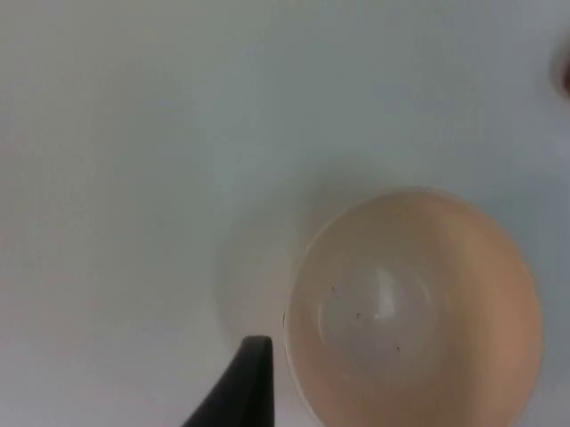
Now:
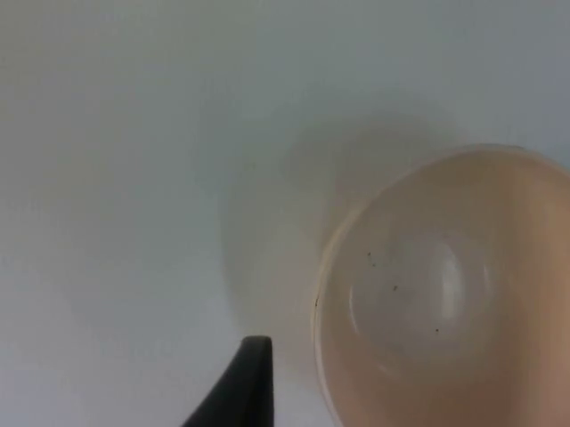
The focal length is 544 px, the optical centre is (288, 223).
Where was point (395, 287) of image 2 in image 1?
[354, 312]
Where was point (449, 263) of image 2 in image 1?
[395, 288]
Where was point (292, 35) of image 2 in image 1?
[248, 125]
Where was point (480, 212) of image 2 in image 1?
[414, 244]
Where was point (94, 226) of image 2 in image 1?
[107, 283]
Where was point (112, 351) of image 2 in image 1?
[126, 384]
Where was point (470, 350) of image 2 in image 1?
[424, 359]
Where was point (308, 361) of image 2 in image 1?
[288, 380]
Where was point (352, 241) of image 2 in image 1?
[313, 277]
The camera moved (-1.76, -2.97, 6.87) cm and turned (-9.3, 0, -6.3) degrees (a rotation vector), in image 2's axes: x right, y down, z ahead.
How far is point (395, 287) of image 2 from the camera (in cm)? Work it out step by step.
Same point in image 1: (354, 312)
Lens distortion: small
Corrected for the turn = (354, 312) rotated by (9.3, 0, 6.3) degrees = (348, 230)
Parallax in y = 230 - 287 = -57 px
Pixels from centre = 230 - 223 = 7 px
Depth = (focal length · move down - pixels from centre · move ahead) / parallax = (544 · (-2.97) - 7 · 6.87) / (-57) = (-1615.68 - 48.09) / (-57) = -1663.77 / (-57) = 29.2 cm
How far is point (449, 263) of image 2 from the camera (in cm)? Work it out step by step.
Same point in image 1: (395, 288)
Lens distortion: small
Corrected for the turn = (395, 288) rotated by (9.3, 0, 6.3) degrees = (391, 211)
Parallax in x = 391 - 449 = -58 px
Pixels from centre = 391 - 288 = 103 px
Depth = (focal length · move right - pixels from centre · move ahead) / parallax = (544 · (-1.76) - 103 · 6.87) / (-58) = (-957.44 - 707.61) / (-58) = -1665.05 / (-58) = 28.7 cm
